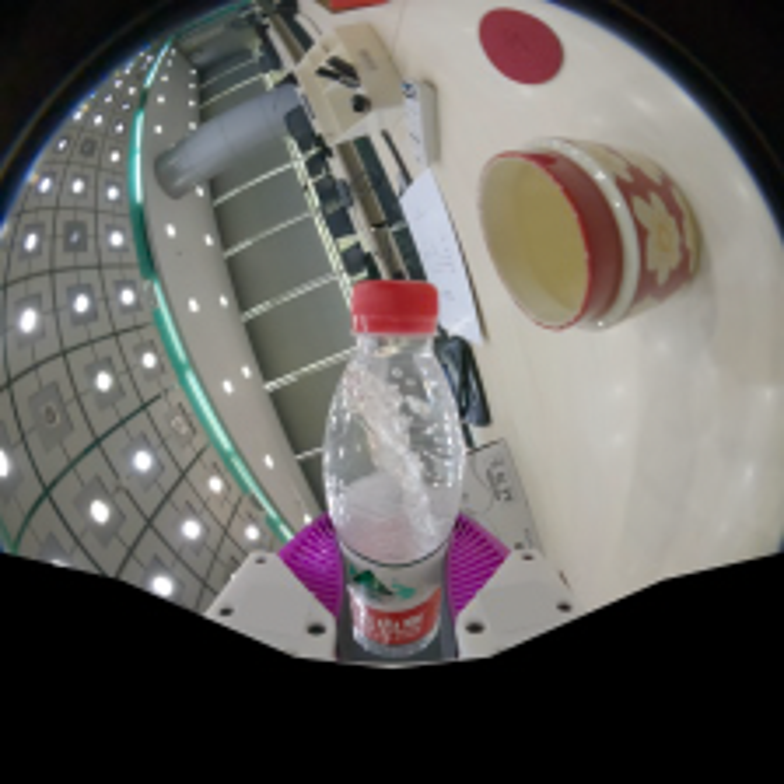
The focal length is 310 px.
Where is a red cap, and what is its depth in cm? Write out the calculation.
Position in the image: (397, 313)
Opposite edges: (393, 281), (393, 334)
Size in the image = 334 − 281 = 53 px
Real size ≈ 1.7 cm
Distance = focal length × real size ÷ size in the image = 310 × 1.7 ÷ 53 = 9.9 cm
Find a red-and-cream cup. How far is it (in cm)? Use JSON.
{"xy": [568, 229], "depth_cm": 7.8}
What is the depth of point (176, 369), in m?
2.745
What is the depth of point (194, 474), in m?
2.397
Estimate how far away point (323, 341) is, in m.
5.017
